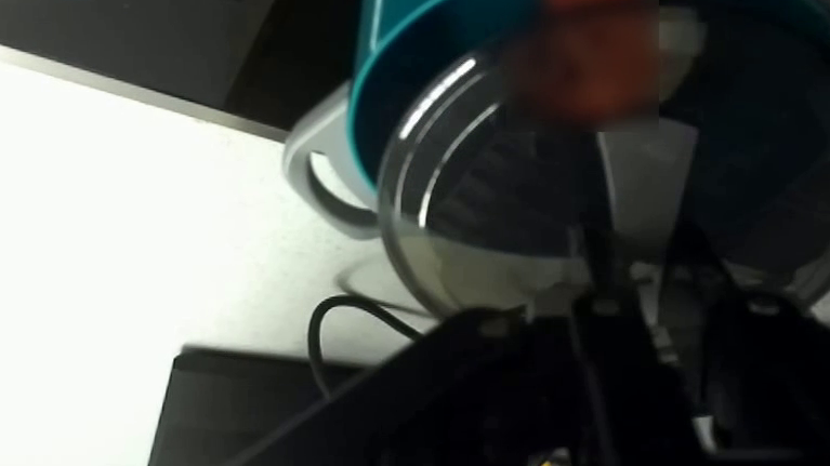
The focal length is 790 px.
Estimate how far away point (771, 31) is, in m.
0.147
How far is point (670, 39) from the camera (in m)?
0.146
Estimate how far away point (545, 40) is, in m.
0.148
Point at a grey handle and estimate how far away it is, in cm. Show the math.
Pixel: (318, 135)
Endpoints: (285, 178), (355, 162)
Size in pixels = √((355 − 285)² + (178 − 162)²) = 72 px
Physical size ≈ 1.8 cm
Distance from the camera = focal length × physical size / size in pixels = 790 × 1.8 / 72 = 19.8 cm
